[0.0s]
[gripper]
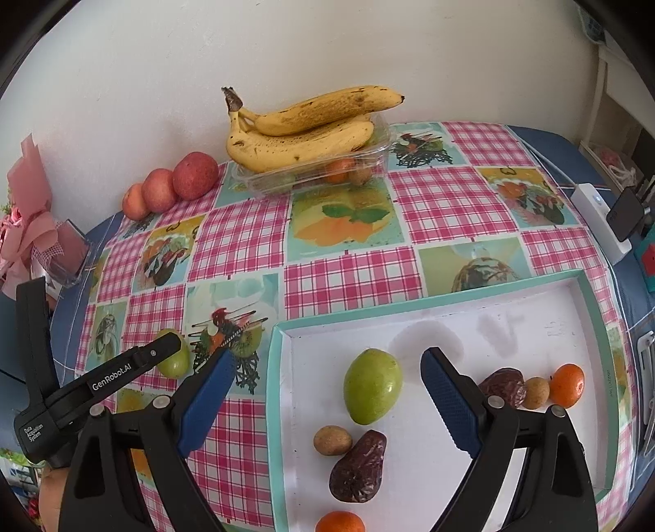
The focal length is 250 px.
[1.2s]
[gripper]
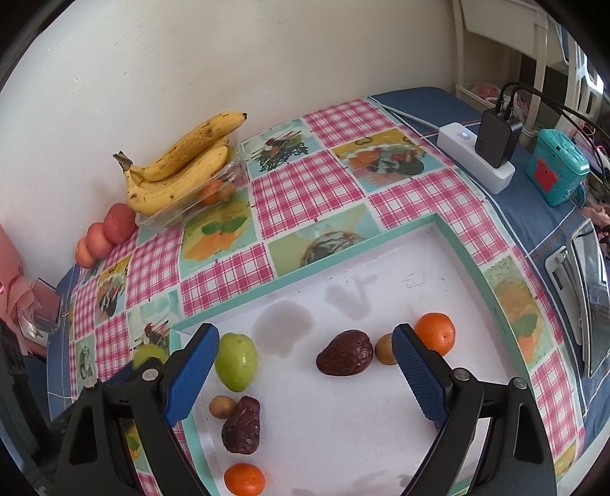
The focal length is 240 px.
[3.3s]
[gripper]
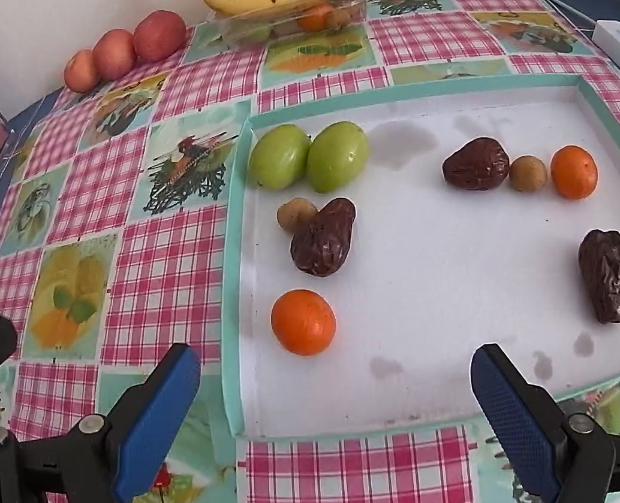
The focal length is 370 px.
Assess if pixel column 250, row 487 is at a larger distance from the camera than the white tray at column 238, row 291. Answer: No
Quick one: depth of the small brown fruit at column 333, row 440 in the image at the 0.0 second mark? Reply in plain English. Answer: From the lens, the small brown fruit at column 333, row 440 in the image at the 0.0 second mark is about 14.2cm away.
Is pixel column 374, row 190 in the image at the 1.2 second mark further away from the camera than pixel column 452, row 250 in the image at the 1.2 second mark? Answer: Yes
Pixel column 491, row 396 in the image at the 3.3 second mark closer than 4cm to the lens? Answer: No
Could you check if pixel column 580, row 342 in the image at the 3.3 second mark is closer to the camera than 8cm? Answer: No
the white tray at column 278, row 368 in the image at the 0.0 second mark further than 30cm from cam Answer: No
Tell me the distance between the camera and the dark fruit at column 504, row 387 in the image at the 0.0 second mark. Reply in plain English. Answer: The z-distance from the camera to the dark fruit at column 504, row 387 in the image at the 0.0 second mark is 12.5cm.
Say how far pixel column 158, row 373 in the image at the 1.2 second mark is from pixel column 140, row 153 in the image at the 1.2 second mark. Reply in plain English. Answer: The vector from pixel column 158, row 373 in the image at the 1.2 second mark to pixel column 140, row 153 in the image at the 1.2 second mark has a length of 43.2cm.
